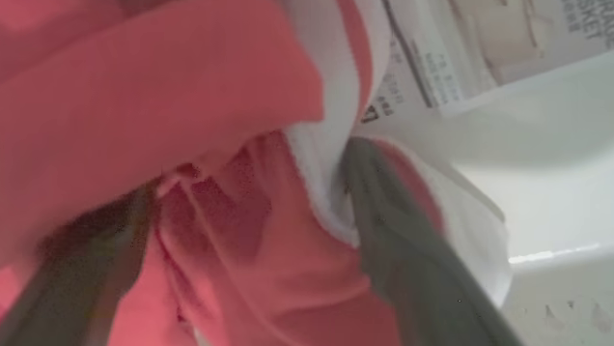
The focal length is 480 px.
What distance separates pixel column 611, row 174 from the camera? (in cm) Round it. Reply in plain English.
From the viewpoint of this photo, pixel column 611, row 174 is 13 centimetres away.
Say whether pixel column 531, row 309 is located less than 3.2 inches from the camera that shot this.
no
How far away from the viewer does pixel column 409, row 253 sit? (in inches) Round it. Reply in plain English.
Looking through the camera, pixel column 409, row 253 is about 3 inches away.
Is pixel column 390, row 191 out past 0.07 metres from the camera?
yes
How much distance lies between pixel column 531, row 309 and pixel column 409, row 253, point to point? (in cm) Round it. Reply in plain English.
Pixel column 531, row 309 and pixel column 409, row 253 are 10 centimetres apart.
